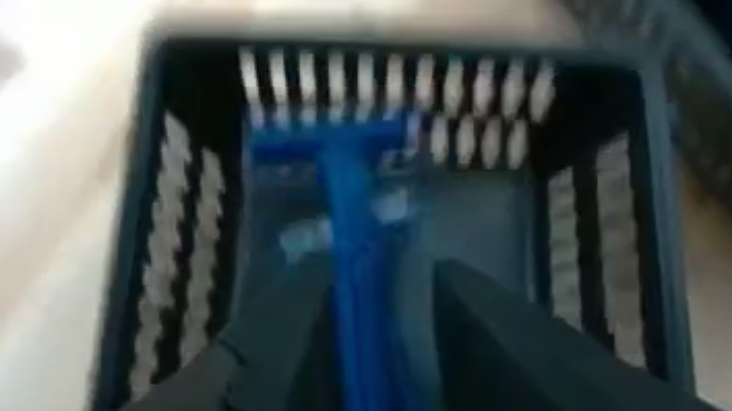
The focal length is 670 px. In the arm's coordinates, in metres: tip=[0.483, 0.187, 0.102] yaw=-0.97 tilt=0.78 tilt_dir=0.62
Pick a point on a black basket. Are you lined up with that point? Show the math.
Black basket: at (180, 203)
Where the gripper would land, going straight down: (370, 342)
Offset right in the picture ≈ -0.045 m
Offset up in the picture ≈ 0.030 m
Picture right, in the arm's axes = (cos(yaw), sin(yaw)) = (cos(-0.97), sin(-0.97)) = (0.565, -0.825)
Picture up, in the arm's axes = (-sin(yaw), cos(yaw)) = (0.825, 0.565)
Move = offset right × picture right + offset up × picture up = -0.045 × (0.565, -0.825) + 0.030 × (0.825, 0.565) = (-0.001, 0.054) m
Target = tip + move = (0.483, 0.187) + (-0.001, 0.054) = (0.482, 0.241) m
Length of the move = √((-0.001)² + 0.054²) = 0.054 m
Lined up (within 0.02 m)? 0.054 ≥ 0.02, so no
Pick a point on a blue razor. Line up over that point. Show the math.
Blue razor: at (358, 265)
Where the gripper would land, going straight down: (370, 342)
Offset right in the picture ≈ -0.003 m
Offset up in the picture ≈ 0.018 m
Picture right, in the arm's axes = (cos(yaw), sin(yaw)) = (cos(-0.97), sin(-0.97)) = (0.565, -0.825)
Picture up, in the arm's axes = (-sin(yaw), cos(yaw)) = (0.825, 0.565)
Move = offset right × picture right + offset up × picture up = -0.003 × (0.565, -0.825) + 0.018 × (0.825, 0.565) = (0.013, 0.013) m
Target = tip + move = (0.483, 0.187) + (0.013, 0.013) = (0.496, 0.200) m
Length of the move = √(0.013² + 0.013²) = 0.018 m
Lined up already (within 0.02 m)? 0.018 < 0.02, so yes
